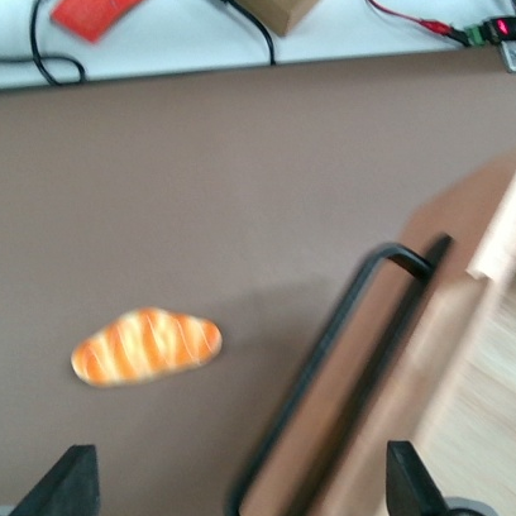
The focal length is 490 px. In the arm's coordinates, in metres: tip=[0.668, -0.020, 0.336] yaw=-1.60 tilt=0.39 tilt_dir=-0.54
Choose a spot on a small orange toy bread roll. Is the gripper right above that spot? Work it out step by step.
Small orange toy bread roll: pixel (149, 344)
Spot straight below the gripper: (196, 380)
Gap right in the image ≈ -0.044 m
Gap up in the image ≈ 0.034 m
Image right, in the arm's axes = (cos(yaw), sin(yaw)) = (cos(-1.60), sin(-1.60)) = (-0.029, -1.000)
Image up, in the arm's axes = (-sin(yaw), cos(yaw)) = (1.000, -0.029)
Move = gap right × image right + gap up × image up = -0.044 × (-0.029, -1.000) + 0.034 × (1.000, -0.029) = (0.035, 0.043) m
Target = tip + move = (0.668, -0.020) + (0.035, 0.043) = (0.703, 0.023) m
Distance to move = √(0.035² + 0.043²) = 0.055 m
Lined up (within 0.02 m)? 0.055 ≥ 0.02, so no
